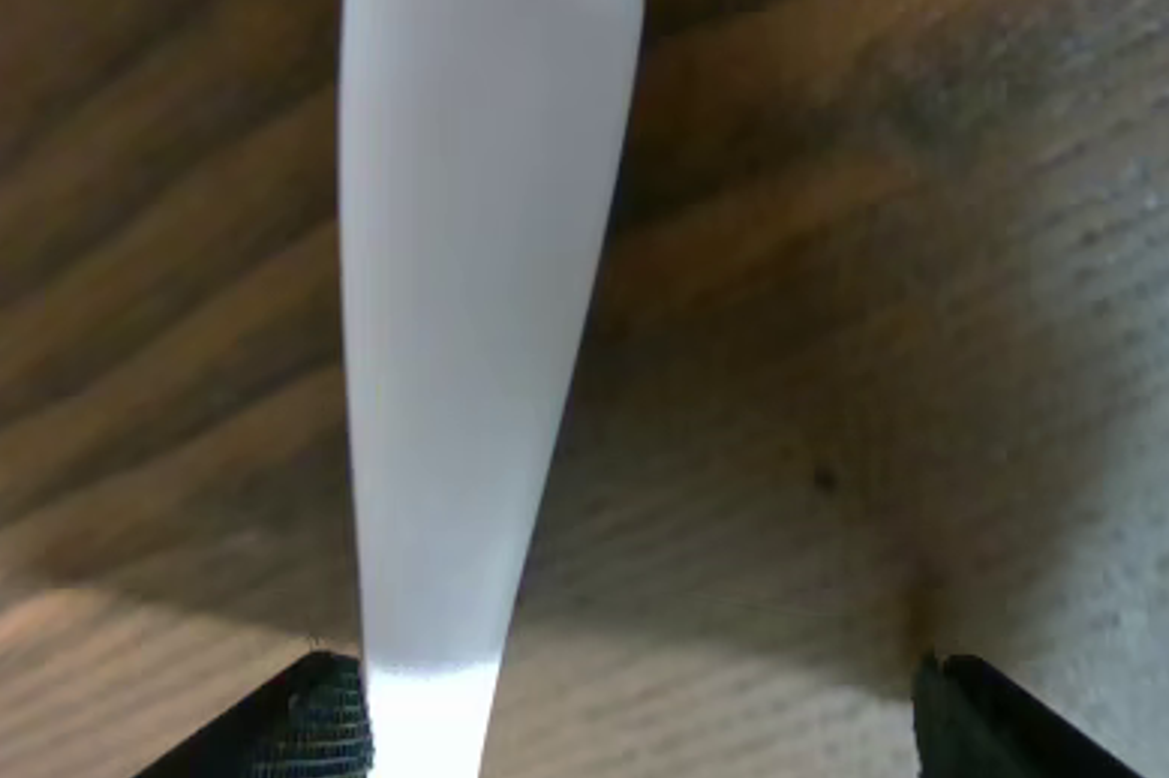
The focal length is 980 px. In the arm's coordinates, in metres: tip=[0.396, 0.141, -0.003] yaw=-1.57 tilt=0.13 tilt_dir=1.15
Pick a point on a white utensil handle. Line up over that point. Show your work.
White utensil handle: pixel (476, 271)
Going straight down, the gripper lands at: (629, 653)
Error right in the picture ≈ -0.013 m
Error up in the picture ≈ 0.043 m
Picture right, in the arm's axes = (cos(yaw), sin(yaw)) = (cos(-1.57), sin(-1.57)) = (0.001, -1.000)
Picture up, in the arm's axes = (-sin(yaw), cos(yaw)) = (1.000, 0.001)
Move = error right × picture right + error up × picture up = -0.013 × (0.001, -1.000) + 0.043 × (1.000, 0.001) = (0.043, 0.013) m
New position = tip + move = (0.396, 0.141) + (0.043, 0.013) = (0.439, 0.154) m
Distance to move = √(0.043² + 0.013²) = 0.045 m
Already lined up (within 0.02 m)? 0.045 ≥ 0.02, so no
